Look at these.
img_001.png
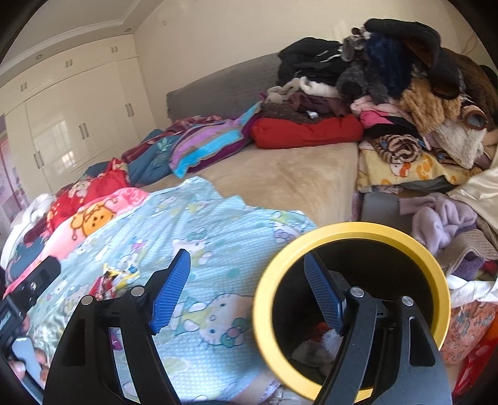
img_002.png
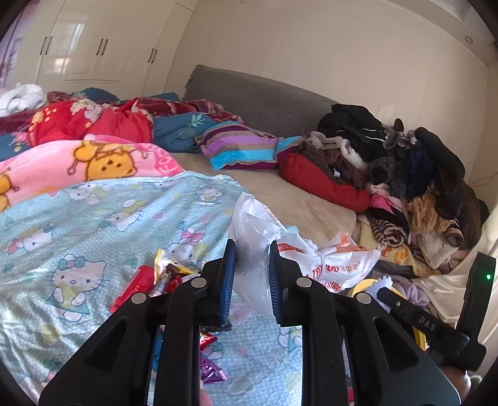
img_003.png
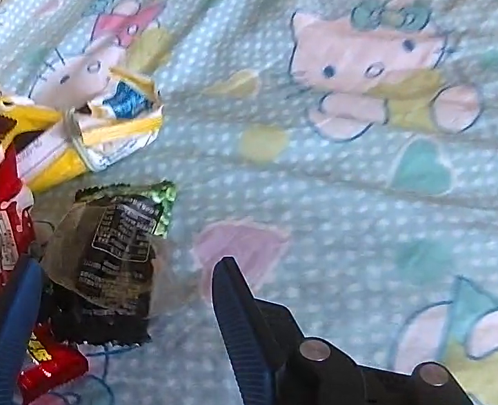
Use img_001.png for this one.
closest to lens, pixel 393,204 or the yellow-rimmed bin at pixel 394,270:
The yellow-rimmed bin at pixel 394,270.
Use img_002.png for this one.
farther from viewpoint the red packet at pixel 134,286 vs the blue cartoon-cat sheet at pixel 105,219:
The blue cartoon-cat sheet.
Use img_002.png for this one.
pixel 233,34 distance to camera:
170.5cm.
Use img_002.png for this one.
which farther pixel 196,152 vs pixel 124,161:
Pixel 196,152.
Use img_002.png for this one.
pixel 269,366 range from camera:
19.2cm.
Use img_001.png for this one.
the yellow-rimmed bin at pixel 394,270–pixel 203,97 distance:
198.0cm.
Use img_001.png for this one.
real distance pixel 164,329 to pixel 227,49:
211.5cm.
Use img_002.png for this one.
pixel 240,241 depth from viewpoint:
12.4cm.
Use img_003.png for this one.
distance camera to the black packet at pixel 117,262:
14.3cm.
